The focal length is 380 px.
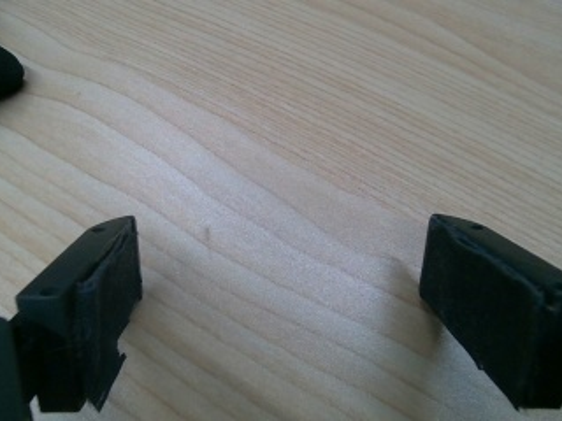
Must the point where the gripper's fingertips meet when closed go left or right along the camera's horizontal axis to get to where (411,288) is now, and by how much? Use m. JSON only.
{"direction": "right", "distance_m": 0.038}

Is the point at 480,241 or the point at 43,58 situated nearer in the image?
the point at 480,241

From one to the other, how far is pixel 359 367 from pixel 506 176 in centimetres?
8.3

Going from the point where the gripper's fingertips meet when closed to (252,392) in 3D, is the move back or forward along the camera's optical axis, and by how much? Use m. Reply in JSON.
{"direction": "back", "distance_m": 0.021}

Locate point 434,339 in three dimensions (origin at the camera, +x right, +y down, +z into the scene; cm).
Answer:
(4.0, 3.4, 10.3)

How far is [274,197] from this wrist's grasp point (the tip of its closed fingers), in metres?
0.01

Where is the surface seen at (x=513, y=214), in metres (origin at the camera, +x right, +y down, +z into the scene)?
(0.072, 0.001, 0.126)

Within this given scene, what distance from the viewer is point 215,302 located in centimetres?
10.2

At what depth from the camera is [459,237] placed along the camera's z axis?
0.08 meters

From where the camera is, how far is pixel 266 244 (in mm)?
112

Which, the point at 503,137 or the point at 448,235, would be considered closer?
the point at 448,235

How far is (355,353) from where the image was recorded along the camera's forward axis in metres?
0.10

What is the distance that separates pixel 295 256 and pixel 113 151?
0.230 feet

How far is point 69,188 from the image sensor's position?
0.12m

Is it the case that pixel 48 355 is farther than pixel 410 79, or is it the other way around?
pixel 410 79

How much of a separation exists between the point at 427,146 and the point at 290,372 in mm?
89

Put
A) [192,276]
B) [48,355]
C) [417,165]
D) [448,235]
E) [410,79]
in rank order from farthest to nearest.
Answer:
[410,79] > [417,165] > [192,276] > [448,235] > [48,355]

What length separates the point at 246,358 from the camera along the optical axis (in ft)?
0.31

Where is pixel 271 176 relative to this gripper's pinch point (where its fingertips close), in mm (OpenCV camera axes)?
(-2, -20, 11)

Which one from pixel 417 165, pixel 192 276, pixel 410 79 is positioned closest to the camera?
pixel 192 276

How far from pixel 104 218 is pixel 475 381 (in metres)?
0.11

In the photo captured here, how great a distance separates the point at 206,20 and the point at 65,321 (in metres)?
0.14

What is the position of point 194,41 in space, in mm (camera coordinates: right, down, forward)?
(-36, -70, 154)

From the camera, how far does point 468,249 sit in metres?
0.08

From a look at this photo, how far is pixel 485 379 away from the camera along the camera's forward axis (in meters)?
0.10

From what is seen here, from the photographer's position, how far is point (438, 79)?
15.4cm

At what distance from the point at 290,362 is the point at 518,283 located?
5.4 centimetres
